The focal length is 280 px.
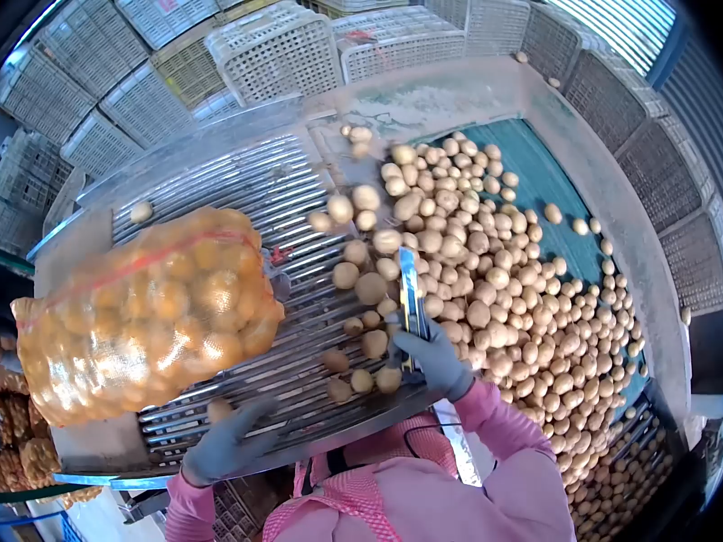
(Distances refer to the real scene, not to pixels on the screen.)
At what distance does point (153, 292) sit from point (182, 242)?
93 millimetres

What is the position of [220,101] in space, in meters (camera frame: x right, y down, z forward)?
(-0.578, -0.724, 0.910)

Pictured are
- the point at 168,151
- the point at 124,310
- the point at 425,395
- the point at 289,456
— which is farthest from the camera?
the point at 168,151

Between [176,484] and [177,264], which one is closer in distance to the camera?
[176,484]

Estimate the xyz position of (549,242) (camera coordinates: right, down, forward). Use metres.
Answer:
(0.610, -0.093, 0.754)

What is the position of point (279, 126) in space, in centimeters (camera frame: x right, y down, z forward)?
(-22.6, -40.9, 69.1)

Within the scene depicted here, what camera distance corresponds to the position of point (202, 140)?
1.942 ft

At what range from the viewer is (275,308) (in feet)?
1.406

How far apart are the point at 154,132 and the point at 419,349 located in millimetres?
1354

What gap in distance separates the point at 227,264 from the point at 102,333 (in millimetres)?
250

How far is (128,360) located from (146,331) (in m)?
0.068

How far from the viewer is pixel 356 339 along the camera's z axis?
55.0 centimetres

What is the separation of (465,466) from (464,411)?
308 mm

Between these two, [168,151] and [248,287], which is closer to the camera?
[248,287]

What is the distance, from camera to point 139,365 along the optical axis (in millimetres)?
302

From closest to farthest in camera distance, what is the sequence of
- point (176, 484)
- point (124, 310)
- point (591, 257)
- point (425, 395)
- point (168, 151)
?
point (176, 484) < point (124, 310) < point (425, 395) < point (168, 151) < point (591, 257)

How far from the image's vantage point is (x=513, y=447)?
28.9 cm

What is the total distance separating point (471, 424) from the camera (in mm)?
332

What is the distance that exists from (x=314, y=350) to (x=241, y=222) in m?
0.287

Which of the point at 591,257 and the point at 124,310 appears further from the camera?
the point at 591,257

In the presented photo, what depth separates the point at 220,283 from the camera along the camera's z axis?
0.355 metres

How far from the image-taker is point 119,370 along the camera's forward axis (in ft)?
0.958

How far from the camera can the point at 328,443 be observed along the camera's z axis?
0.380 metres
